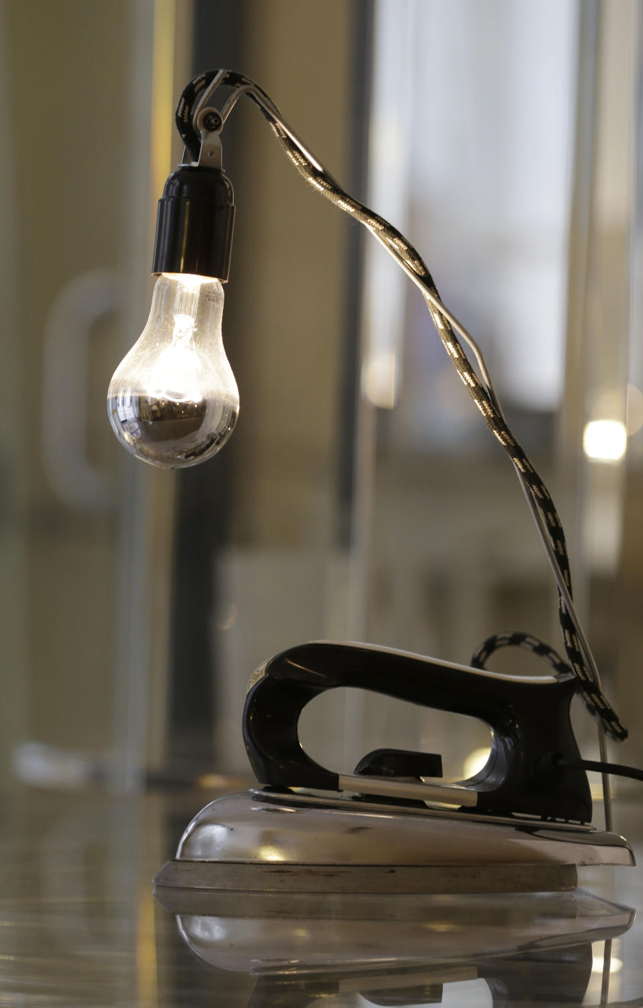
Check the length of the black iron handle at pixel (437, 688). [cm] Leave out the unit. 15.9
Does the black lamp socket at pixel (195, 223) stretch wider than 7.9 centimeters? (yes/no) No
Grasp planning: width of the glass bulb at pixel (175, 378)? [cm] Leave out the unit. 5.4
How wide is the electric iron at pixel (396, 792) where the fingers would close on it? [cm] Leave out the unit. 11.4
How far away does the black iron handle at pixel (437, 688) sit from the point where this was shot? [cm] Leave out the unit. 78.3
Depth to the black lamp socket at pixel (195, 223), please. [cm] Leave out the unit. 72.9
